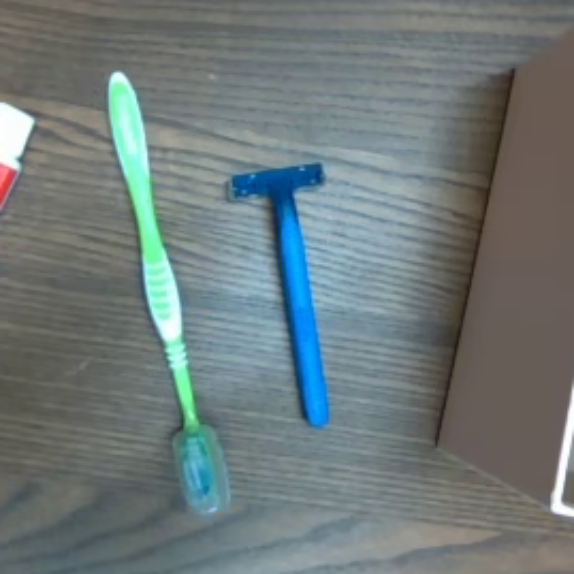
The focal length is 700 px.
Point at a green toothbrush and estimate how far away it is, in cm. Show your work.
Position in the image: (199, 453)
Endpoints: (109, 86), (212, 513)
Apparent size = √((212 - 109)² + (513 - 86)²) = 439 px
Physical size ≈ 18.3 cm
Distance from the camera = focal length · physical size / apparent size = 700 · 18.3 / 439 = 29.2 cm
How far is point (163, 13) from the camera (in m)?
0.306
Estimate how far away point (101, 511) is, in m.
0.293
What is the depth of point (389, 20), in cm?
32.2
